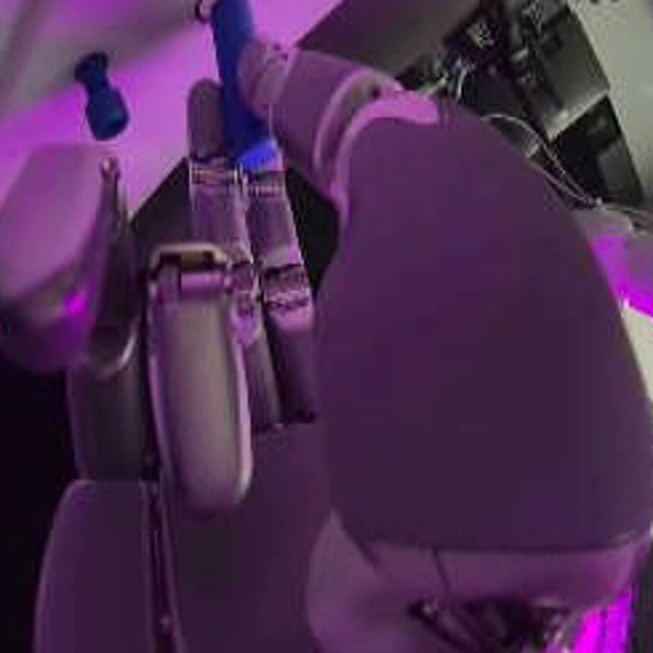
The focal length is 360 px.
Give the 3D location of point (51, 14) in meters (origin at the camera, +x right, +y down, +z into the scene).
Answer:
(-0.074, -0.058, 0.061)

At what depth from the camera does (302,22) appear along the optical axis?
0.17 metres

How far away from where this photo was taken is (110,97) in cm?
9.0

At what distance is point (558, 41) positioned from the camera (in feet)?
3.29

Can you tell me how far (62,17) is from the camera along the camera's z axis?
0.06 m

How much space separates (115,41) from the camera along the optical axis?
8.7cm

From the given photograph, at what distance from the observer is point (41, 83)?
0.257 feet

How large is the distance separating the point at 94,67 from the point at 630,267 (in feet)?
1.80

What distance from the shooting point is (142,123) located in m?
0.15

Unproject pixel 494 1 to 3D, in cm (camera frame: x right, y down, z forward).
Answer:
(28.4, -41.8, 44.5)

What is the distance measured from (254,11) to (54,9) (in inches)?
3.65

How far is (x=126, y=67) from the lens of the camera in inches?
4.05

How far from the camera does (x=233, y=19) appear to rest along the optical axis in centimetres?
10.0

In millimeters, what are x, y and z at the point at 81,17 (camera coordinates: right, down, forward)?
(-69, -62, 69)
